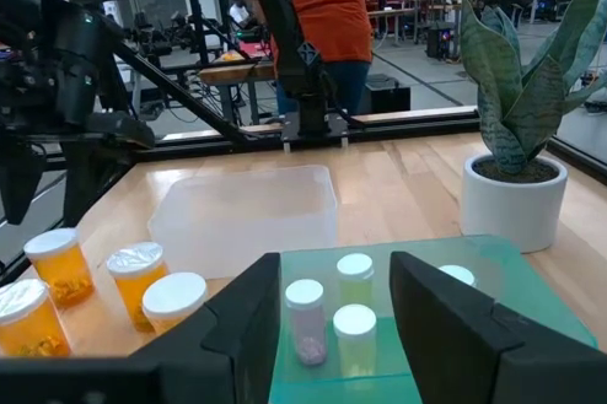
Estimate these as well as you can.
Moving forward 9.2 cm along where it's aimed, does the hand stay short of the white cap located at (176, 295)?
yes
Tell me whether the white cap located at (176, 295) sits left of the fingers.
yes
